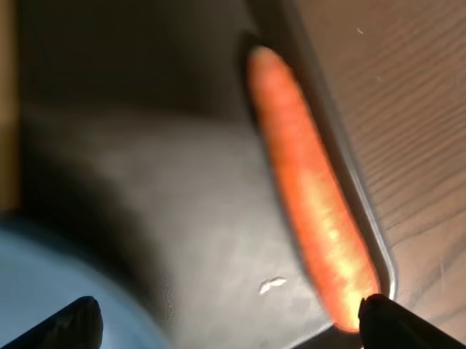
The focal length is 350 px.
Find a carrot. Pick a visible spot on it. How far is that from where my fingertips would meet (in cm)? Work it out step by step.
Where the fingertips would meet: pixel (228, 313), depth: about 9.5 cm
Carrot: pixel (325, 227), depth: about 14.9 cm
Forward = object depth - fingertip depth = 14.9 - 9.5 = 5.4 cm
Right of the fingertips: about 4.1 cm
Down from the fingertips: about -1.8 cm
Total distance = sqrt(forward^2 + right^2 + down^2) = sqrt(5.4^2 + 4.1^2 + (-1.8)^2) = 7.0 cm
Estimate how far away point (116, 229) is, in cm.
16.2
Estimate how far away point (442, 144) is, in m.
0.175
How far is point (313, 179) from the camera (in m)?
0.146
